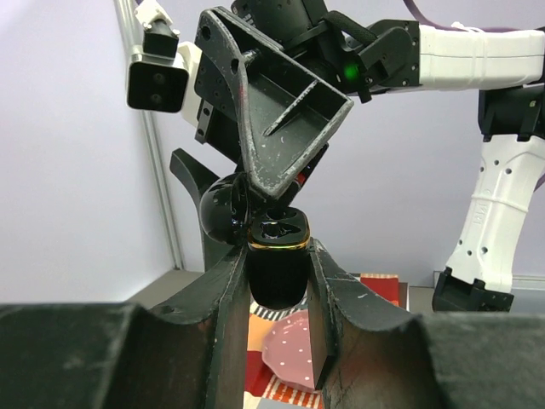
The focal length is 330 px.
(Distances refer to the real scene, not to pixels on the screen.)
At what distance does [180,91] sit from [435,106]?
0.60 m

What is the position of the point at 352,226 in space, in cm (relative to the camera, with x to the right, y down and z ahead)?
(18.3, 5.1, 80.9)

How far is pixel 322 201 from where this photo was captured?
32.27 inches

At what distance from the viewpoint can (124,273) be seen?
862 mm

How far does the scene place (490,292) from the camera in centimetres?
40.0

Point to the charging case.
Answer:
[274,282]

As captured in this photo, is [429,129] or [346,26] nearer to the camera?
[346,26]

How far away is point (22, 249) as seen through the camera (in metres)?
0.64

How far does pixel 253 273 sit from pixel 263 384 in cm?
45.6

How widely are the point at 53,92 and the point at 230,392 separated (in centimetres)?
82.7

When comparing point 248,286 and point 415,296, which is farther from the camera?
point 415,296

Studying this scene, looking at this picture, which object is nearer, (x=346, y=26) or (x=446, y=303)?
(x=346, y=26)

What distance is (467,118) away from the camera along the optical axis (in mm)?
669

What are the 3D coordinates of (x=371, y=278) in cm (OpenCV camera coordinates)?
(21.8, 16.8, 76.2)

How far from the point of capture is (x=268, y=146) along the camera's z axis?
0.16m

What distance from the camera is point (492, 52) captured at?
13.64 inches

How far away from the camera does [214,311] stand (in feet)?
0.24

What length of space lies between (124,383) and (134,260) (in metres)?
0.94
